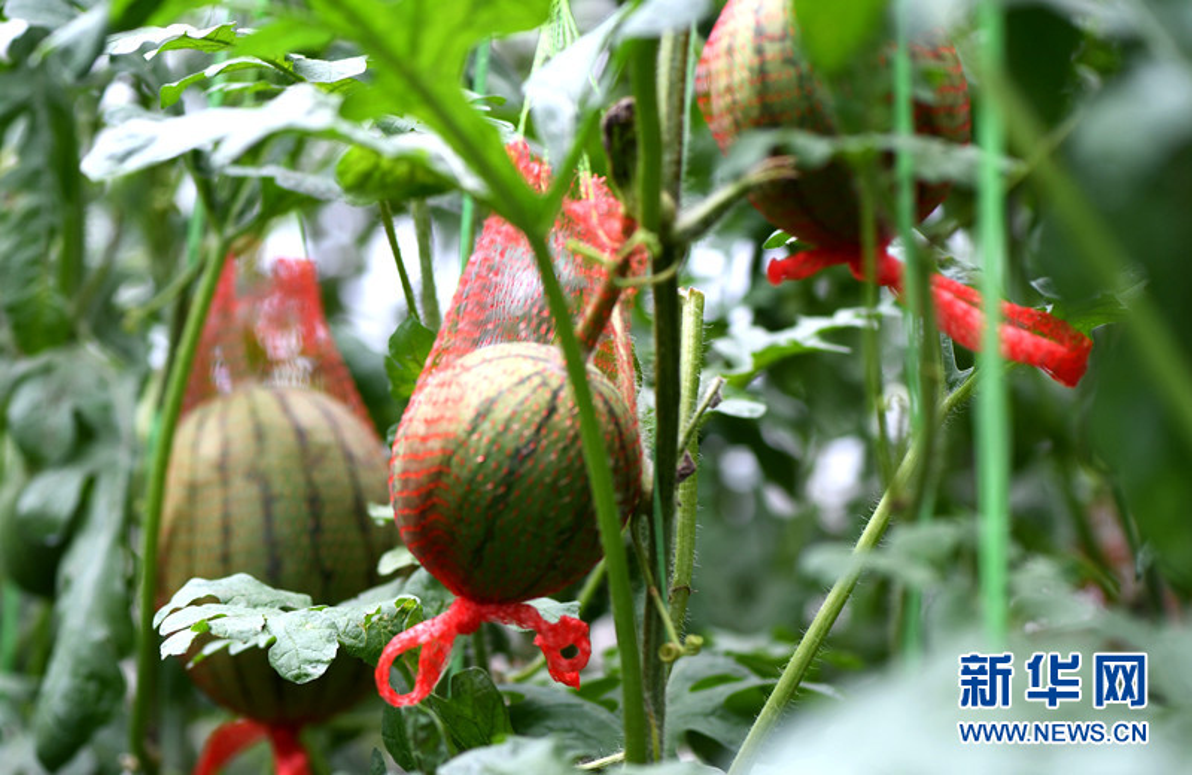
### Tell me if the striped melon @ (274,526) would slide into a 30 cm opening without touching the sides.
Options: No | Yes
Yes

### How wide must the gripper open to fit around the red plastic netting @ (501,322)?
Options: 24 cm | 3 cm | 6 cm | 12 cm
12 cm

### What would a ruler say the striped melon @ (274,526) is, lengthwise?
Options: 24 cm | 47 cm | 6 cm | 12 cm
24 cm

### In the real world, how long is the knotted red net tie @ (963,312)?
Options: 17 cm | 52 cm | 9 cm | 29 cm
17 cm

### The red plastic netting @ (501,322): how long?
Options: 31 cm | 50 cm
31 cm

### Before I pick it up, is the red mesh net bag @ (514,434) wider than 7 cm?
Options: No | Yes
Yes

### Tell me the distance between the camera and the red plastic netting @ (501,322).
Options: 61 cm | 111 cm
111 cm

